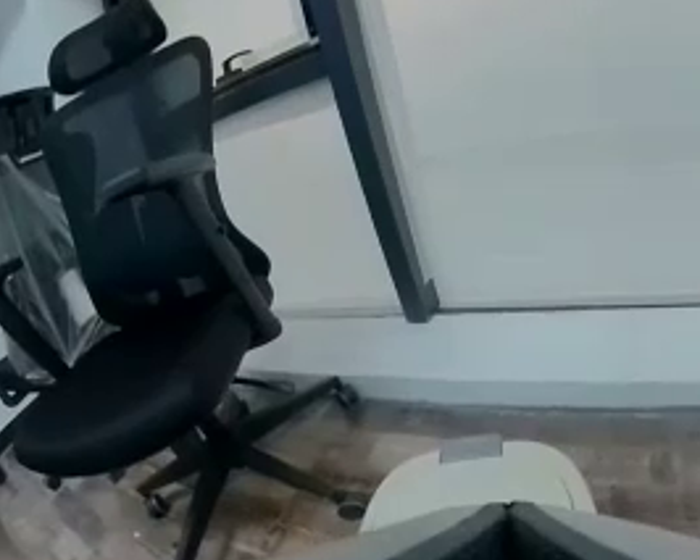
<question>How far back from the lens is the spot at pixel column 359, row 243?</question>
<answer>It's about 134.7 cm away.</answer>
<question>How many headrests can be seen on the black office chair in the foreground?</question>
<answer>There is one headrest on the chair.</answer>
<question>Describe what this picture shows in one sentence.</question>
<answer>A black mesh office chair stands on a wood-patterned floor beside a pale wall and a dark desk leg, with a rounded white object at the bottom of the view.</answer>
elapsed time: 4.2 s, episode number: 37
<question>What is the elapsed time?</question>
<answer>The elapsed time is 4.2 s.</answer>
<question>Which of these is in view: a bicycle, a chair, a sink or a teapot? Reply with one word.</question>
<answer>Chair</answer>
